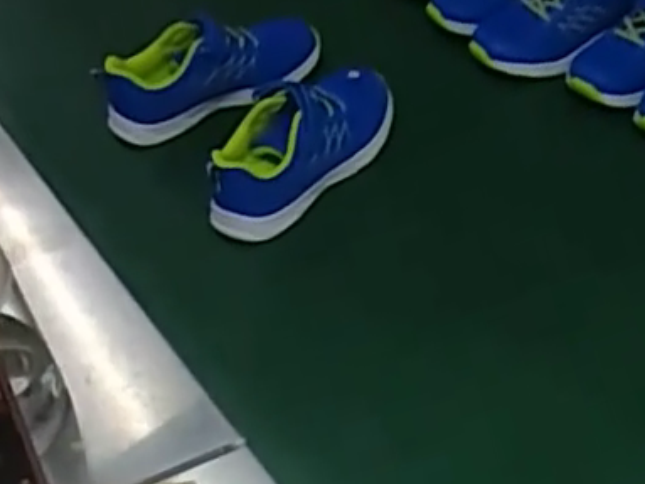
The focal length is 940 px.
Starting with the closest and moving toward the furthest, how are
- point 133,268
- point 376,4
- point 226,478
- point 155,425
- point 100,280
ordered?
point 226,478
point 155,425
point 100,280
point 133,268
point 376,4

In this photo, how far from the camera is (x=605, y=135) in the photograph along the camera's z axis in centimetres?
89.2

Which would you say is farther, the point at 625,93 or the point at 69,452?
the point at 625,93

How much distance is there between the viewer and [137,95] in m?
0.949

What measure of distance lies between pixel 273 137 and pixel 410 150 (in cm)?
13.7

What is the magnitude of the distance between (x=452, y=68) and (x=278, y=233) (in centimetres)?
30.2

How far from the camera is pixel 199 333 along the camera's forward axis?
34.98 inches

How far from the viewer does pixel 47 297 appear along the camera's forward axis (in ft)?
2.587

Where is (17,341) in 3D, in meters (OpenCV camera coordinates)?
(-0.225, 0.073, 0.730)

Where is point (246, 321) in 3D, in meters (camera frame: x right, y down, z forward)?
(-0.067, 0.071, 0.867)

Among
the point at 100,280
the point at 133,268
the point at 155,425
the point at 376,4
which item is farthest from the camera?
the point at 376,4

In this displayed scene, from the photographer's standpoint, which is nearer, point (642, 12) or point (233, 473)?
point (233, 473)

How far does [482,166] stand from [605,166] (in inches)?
4.51

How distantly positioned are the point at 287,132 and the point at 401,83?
0.715ft

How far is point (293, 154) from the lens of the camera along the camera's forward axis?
850 millimetres

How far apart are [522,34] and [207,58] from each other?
32.5 centimetres

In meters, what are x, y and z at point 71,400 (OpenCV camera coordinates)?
(-0.192, 0.121, 0.755)

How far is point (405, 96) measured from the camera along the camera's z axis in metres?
1.013

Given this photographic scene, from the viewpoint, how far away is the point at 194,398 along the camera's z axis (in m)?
0.742

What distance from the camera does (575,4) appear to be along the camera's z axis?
94.9 centimetres

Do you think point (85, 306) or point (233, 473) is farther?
point (85, 306)

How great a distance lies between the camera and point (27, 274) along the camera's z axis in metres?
0.803

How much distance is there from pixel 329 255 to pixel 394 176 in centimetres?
10.1
